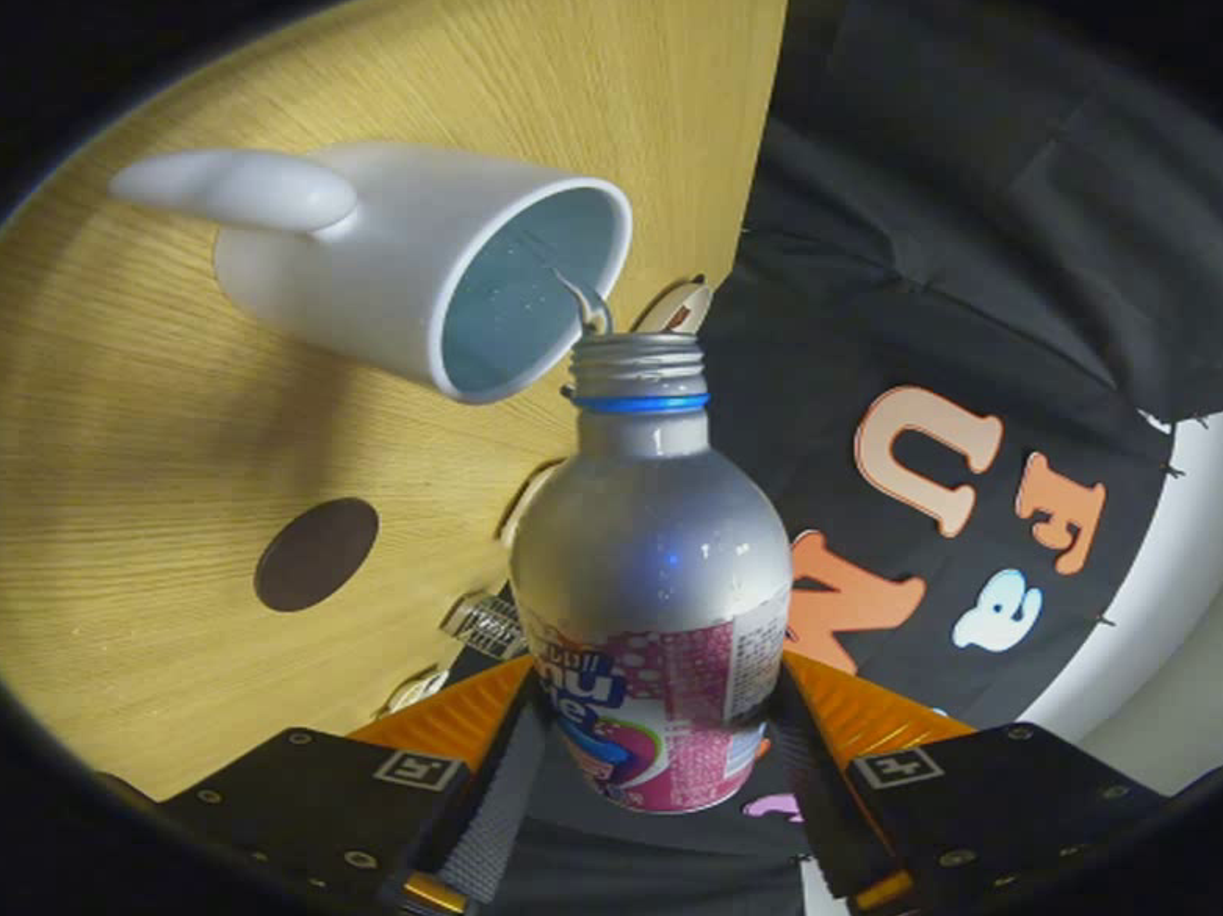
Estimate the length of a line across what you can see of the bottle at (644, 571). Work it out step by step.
Real span ≈ 5.8 cm
Endpoints: (511, 571), (791, 571)
Span in pixels = 791 − 511 = 280 px
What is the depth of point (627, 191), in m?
0.367
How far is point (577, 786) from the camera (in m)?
0.723
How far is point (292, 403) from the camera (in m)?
0.212
